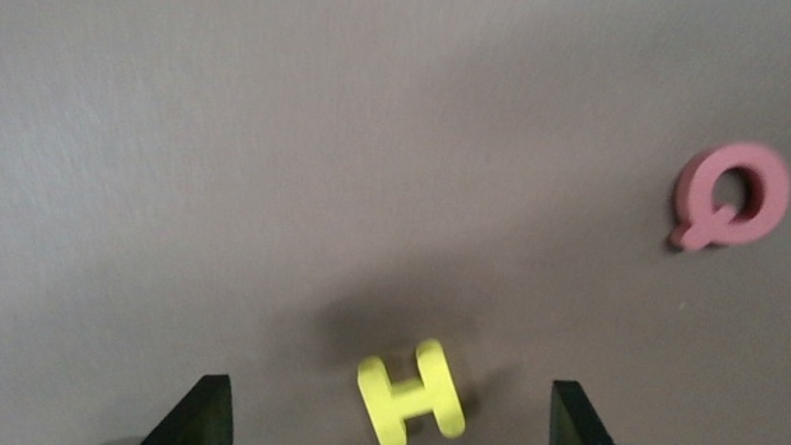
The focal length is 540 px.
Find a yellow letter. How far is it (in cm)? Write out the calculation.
Pixel: (391, 402)
Edge pixels: (368, 410), (454, 384)
Size in the image = sqrt((454 - 368)**2 + (410 - 384)**2) = 90 px
True size ~ 2.9 cm
Distance = focal length * true size / size in the image = 540 * 2.9 / 90 = 17.4 cm
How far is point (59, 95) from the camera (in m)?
0.161
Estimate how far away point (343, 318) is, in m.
0.177
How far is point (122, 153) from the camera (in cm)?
16.5
